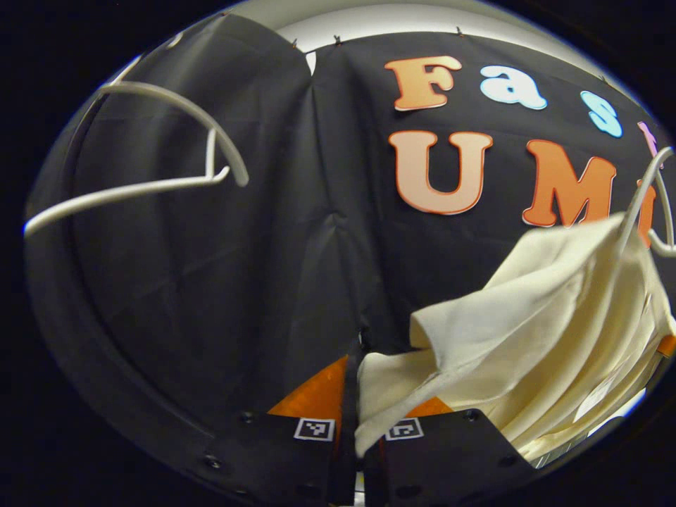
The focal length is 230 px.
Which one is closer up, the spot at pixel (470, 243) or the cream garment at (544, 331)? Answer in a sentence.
The cream garment at (544, 331) is closer to the camera.
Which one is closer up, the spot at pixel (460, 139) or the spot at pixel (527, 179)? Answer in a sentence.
The spot at pixel (527, 179) is closer to the camera.
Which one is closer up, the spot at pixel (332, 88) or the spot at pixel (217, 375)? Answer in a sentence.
The spot at pixel (217, 375) is closer to the camera.
